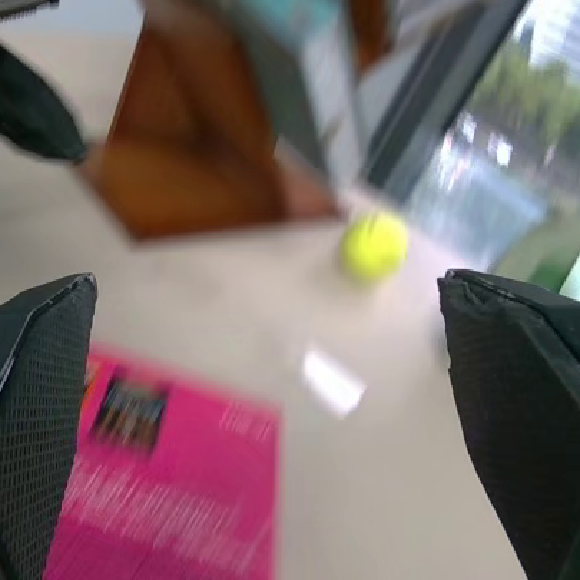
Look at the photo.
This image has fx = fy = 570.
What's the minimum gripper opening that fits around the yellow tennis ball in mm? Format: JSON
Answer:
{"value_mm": 56}
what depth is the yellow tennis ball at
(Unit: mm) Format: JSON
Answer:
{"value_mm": 486}
